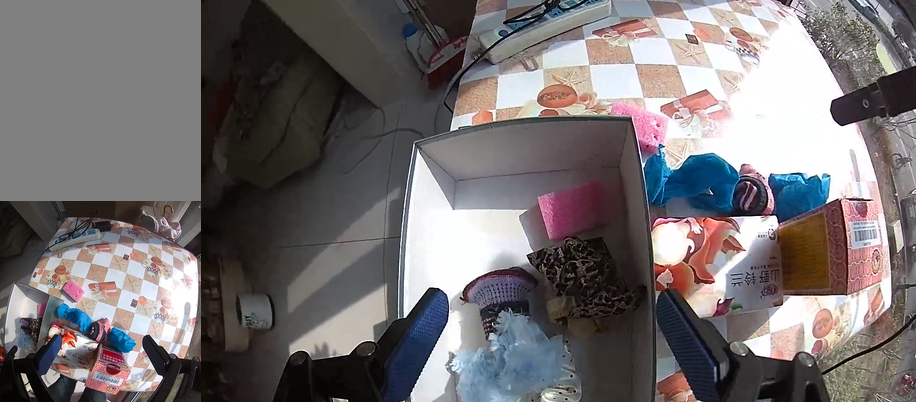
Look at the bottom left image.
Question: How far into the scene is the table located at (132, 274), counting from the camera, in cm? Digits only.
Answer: 33.1

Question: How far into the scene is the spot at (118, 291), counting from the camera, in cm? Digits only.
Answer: 32.6

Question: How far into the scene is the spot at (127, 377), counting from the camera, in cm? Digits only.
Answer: 14.9

